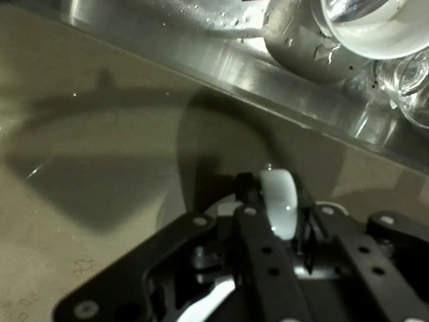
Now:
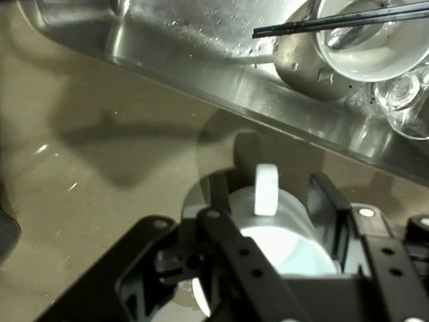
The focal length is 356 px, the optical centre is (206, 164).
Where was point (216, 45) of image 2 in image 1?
[195, 15]
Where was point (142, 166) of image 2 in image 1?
[99, 162]
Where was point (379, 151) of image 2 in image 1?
[381, 140]
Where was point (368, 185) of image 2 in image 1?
[393, 187]
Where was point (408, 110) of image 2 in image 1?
[416, 95]
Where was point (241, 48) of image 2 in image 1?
[225, 18]
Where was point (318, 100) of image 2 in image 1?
[314, 82]
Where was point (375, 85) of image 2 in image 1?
[378, 66]
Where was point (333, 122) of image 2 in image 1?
[331, 107]
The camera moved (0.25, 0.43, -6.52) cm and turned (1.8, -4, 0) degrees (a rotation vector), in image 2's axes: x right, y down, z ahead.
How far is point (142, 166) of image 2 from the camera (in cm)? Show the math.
Same point in image 1: (99, 162)
Lens distortion: small
With the camera's turn undone = (99, 162) rotated by (-1.8, 4, 0) degrees = (126, 173)
Disparity in x = 126 − 142 = -16 px
Pixels from centre = 126 − 206 = -80 px
Depth = (focal length × move right − pixels from centre × move ahead) ÷ disparity = (356 × 0.25 − (-80) × (-6.52)) ÷ (-16) = (89 − 521.6) ÷ (-16) = -432.6 ÷ (-16) = 27.0 cm
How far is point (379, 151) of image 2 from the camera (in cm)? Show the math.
Same point in image 1: (381, 140)
Lens distortion: small
With the camera's turn undone = (381, 140) rotated by (-1.8, 4, 0) degrees = (413, 151)
Disparity in x = 413 − 379 = 34 px
Pixels from centre = 413 − 206 = 207 px
Depth = (focal length × move right − pixels from centre × move ahead) ÷ disparity = (356 × 0.25 − 207 × (-6.52)) ÷ 34 = (89 − (-1349.64)) ÷ 34 = 1438.64 ÷ 34 = 42.3 cm
